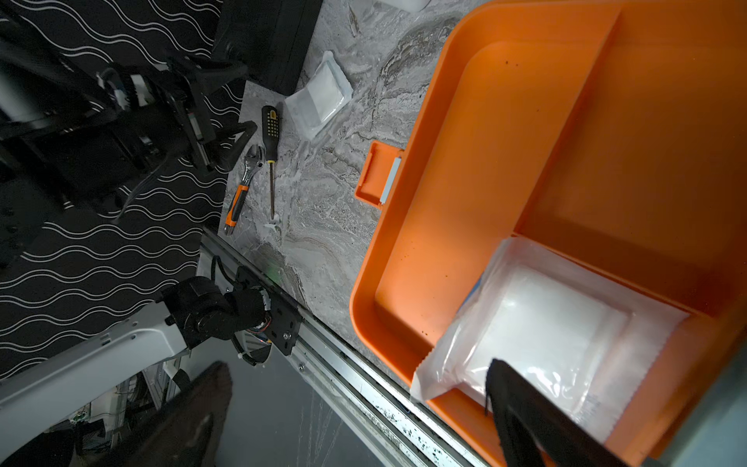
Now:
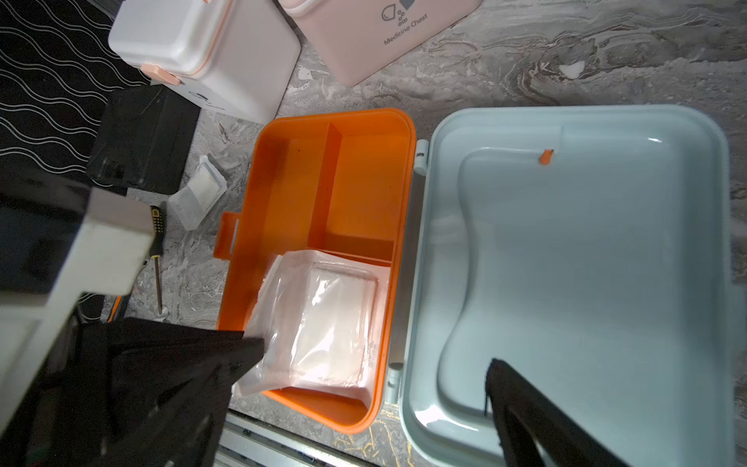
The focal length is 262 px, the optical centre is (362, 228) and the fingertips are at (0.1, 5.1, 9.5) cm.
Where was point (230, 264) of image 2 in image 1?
[377, 211]
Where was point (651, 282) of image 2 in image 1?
out of view
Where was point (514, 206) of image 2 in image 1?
out of view
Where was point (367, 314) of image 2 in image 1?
[598, 356]
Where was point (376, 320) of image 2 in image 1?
[611, 369]
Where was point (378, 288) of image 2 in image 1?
[630, 325]
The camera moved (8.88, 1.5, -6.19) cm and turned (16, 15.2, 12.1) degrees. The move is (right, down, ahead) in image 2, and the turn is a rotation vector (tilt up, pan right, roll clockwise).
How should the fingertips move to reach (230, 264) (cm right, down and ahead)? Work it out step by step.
In image 1: (377, 211)
Lens distortion: small
Corrected for the turn = (377, 211) rotated by (-16, -15.2, -12.1) degrees = (310, 290)
Shift in x = 310 − 230 = 80 px
Pixels from centre = 310 − 362 = -52 px
Depth = (focal length × move right − pixels from centre × move ahead) ÷ shift = (262 × 8.88 − (-52) × (-6.19)) ÷ 80 = (2326.56 − 321.88) ÷ 80 = 2004.68 ÷ 80 = 25.1 cm
Right of the camera ≈ -12.6 cm
Down from the camera ≈ 3.2 cm
Offset = (right, down, depth) − fingertips = (-12.6, 3.2, 25.1) − (0.1, 5.1, 9.5) = (-12.7, -1.9, 15.6) cm
Between the fingers? no
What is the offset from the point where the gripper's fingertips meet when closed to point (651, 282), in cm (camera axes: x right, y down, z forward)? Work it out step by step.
In image 1: out of view, so can't triangulate
Depth by eye ≈ 15.3 cm
Right of the camera ≈ 17.0 cm
Down from the camera ≈ 3.0 cm
Offset = (right, down, depth) − fingertips = (17.0, 3.0, 15.3) − (0.1, 5.1, 9.5) = (16.9, -2.1, 5.8) cm
Between the fingers? no
